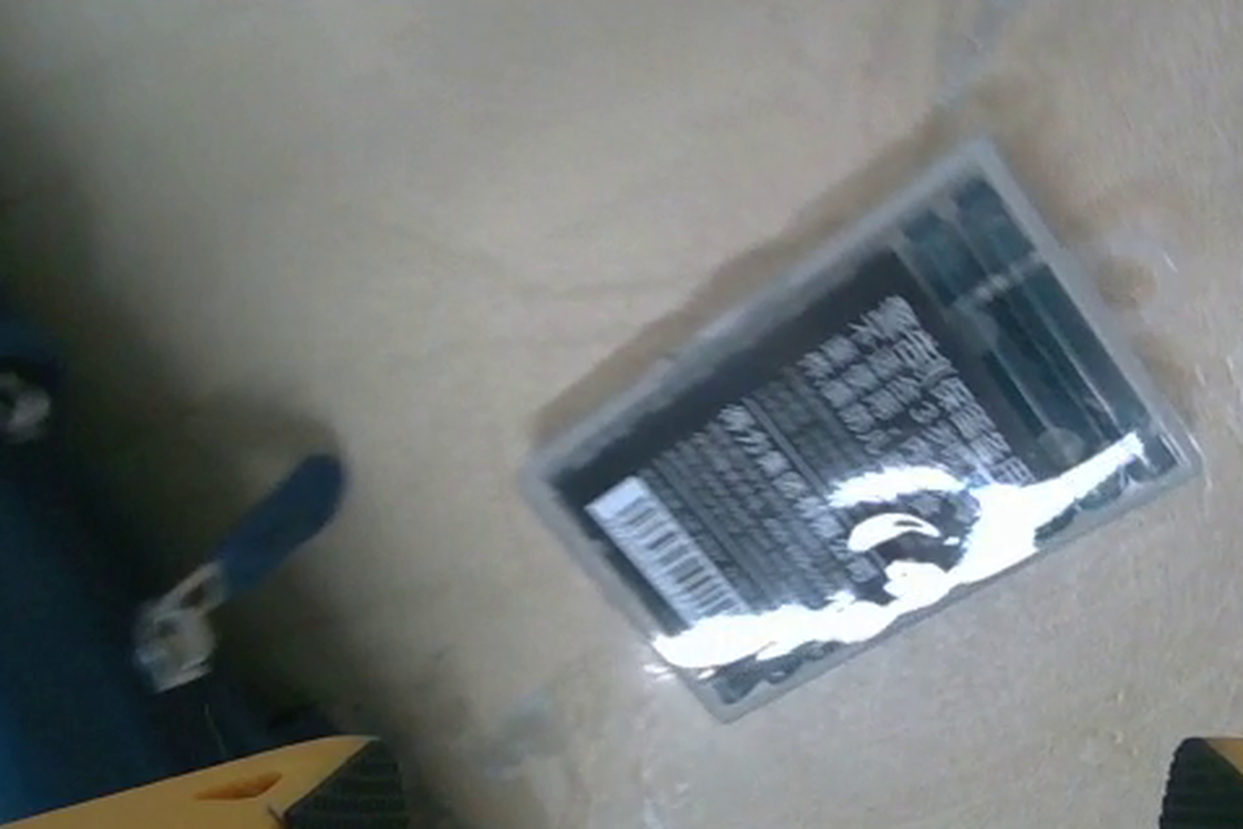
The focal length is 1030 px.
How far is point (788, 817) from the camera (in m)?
0.191
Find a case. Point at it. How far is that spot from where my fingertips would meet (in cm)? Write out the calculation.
Where the fingertips would meet: pixel (783, 786), depth ≈ 9.4 cm
Case: pixel (861, 462), depth ≈ 15.7 cm
Forward = object depth − fingertip depth = 15.7 − 9.4 = 6.3 cm
Right of the fingertips ≈ 1.2 cm
Down from the fingertips ≈ -2.7 cm
Straight-line distance = √(forward² + right² + down²) = √(6.3² + 1.2² + (-2.7)²) = 7.0 cm
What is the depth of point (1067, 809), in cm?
17.8
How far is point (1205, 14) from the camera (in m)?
0.127
